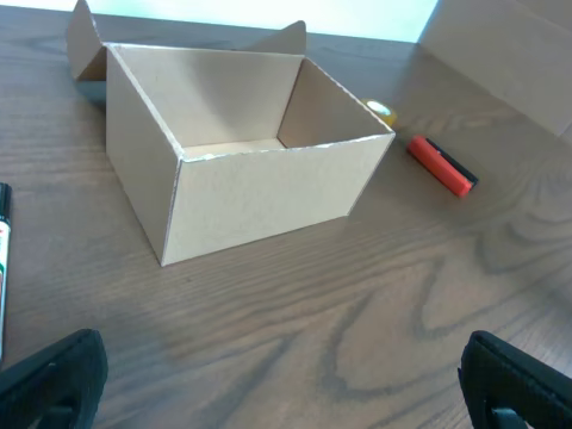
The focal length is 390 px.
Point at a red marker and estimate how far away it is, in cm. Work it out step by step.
Location: (457, 178)
Edges: (411, 142), (470, 189)
Apparent span = sqrt((470 - 411)^2 + (189 - 142)^2) = 75 px
True span ≈ 9.8 cm
Depth = focal length * true span / apparent span = 390 * 9.8 / 75 = 51.0 cm
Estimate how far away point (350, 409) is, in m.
0.246
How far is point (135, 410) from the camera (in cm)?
20.8
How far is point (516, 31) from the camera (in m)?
0.821
